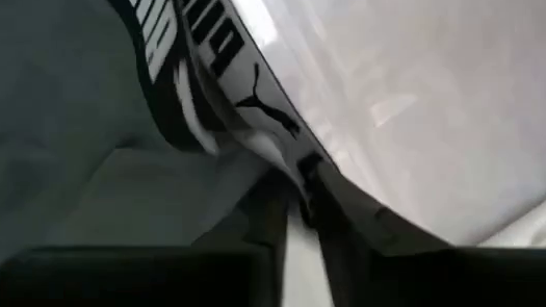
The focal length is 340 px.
Prompt: Looking at this frame, how far are the fingertips from the grey cloth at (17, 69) in cm? Just the number.
Response: 14.5

